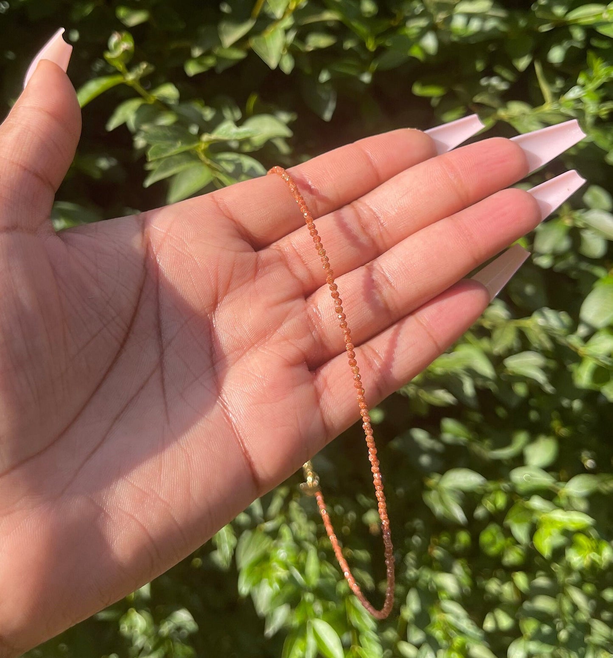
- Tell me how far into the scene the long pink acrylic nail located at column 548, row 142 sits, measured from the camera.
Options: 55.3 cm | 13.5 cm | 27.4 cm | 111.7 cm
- 27.4 cm
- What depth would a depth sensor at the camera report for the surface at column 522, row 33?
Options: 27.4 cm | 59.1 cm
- 27.4 cm
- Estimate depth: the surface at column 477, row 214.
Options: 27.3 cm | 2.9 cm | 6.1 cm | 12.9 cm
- 27.3 cm
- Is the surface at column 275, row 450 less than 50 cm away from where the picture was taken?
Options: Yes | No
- Yes
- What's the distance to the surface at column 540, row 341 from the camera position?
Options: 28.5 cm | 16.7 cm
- 28.5 cm
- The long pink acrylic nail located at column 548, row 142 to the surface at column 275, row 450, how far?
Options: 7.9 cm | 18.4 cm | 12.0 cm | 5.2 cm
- 12.0 cm
